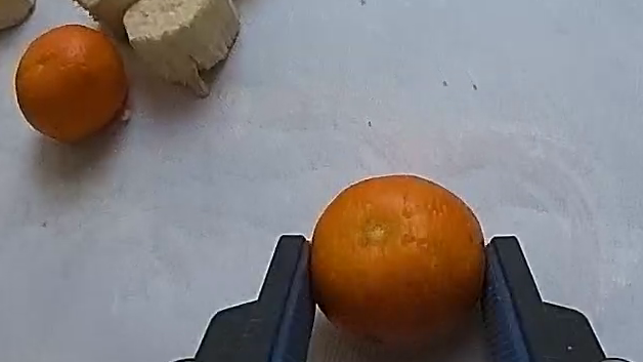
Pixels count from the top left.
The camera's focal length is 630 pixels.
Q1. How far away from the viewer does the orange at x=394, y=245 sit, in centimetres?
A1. about 10.7 cm

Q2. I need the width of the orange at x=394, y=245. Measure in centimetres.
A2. about 3.1 cm

